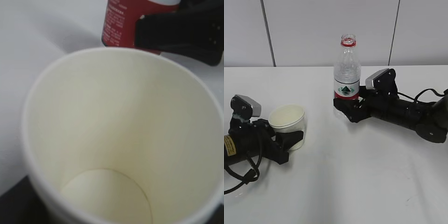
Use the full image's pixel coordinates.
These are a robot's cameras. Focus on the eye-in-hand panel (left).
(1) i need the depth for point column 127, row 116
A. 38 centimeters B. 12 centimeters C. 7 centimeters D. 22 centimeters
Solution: B
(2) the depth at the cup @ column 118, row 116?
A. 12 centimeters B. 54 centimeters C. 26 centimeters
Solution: A
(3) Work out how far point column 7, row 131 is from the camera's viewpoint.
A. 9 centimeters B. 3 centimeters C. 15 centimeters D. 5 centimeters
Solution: C
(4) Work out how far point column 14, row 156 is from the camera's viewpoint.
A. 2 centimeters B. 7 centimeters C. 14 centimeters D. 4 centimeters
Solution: C
